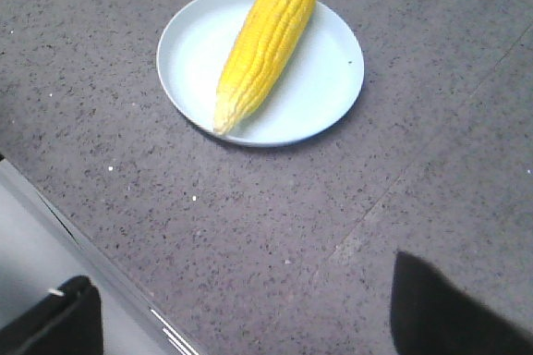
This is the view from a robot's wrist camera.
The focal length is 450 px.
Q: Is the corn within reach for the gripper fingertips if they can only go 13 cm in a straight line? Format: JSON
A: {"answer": false}
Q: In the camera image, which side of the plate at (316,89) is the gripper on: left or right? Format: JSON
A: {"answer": "left"}
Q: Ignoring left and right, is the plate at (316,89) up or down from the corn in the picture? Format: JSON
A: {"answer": "down"}
